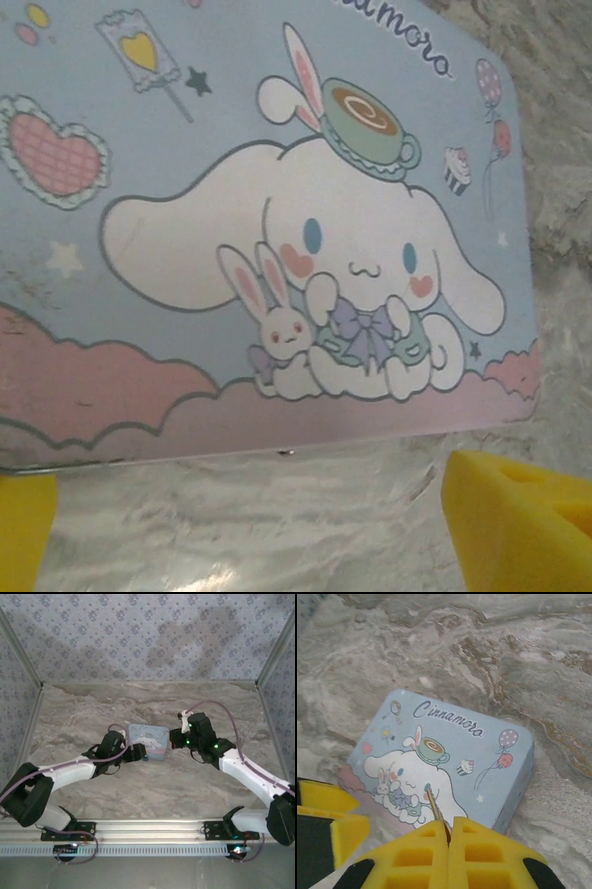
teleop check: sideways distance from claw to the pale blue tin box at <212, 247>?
Left: 0.7 centimeters

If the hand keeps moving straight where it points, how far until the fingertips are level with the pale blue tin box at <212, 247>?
1.9 centimeters

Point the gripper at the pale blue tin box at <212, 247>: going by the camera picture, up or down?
Up

